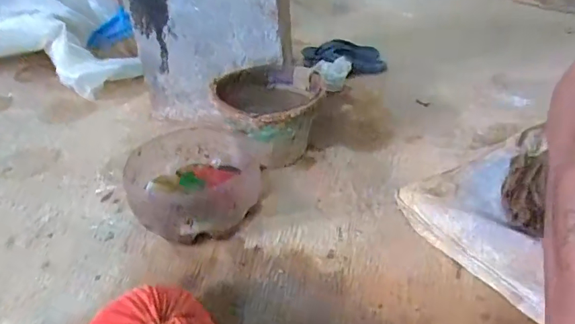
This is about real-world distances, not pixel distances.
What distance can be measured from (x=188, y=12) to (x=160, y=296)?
0.689 meters

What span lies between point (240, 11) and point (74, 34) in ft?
2.205

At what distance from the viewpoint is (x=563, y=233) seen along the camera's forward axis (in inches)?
17.01

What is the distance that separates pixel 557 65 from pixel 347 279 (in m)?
0.989

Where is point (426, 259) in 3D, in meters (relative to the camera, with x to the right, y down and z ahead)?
(0.235, 0.165, 0.780)

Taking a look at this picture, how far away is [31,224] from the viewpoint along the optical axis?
89.8 centimetres

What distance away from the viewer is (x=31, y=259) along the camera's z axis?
2.707 feet

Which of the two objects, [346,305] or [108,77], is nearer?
[346,305]

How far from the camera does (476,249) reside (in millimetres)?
789

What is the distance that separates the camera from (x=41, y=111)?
1422 mm

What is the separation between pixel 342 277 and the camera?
751 mm

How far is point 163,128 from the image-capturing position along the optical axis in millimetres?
1201

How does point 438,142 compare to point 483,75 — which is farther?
point 483,75

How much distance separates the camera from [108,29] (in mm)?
1464

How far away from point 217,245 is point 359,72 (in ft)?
2.603

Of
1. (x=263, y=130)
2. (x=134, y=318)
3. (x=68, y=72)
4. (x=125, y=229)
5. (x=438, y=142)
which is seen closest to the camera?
(x=134, y=318)

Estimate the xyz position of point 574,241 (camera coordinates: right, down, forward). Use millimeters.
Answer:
(264, 73, 424)

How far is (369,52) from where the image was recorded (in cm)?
153.6

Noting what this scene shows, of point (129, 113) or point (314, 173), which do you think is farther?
point (129, 113)

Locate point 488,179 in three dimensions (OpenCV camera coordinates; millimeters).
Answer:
(408, 35, 936)

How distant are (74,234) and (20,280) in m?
0.113

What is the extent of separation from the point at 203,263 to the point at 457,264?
0.424 metres

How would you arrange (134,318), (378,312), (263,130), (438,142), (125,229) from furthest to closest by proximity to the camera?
(438,142)
(263,130)
(125,229)
(378,312)
(134,318)
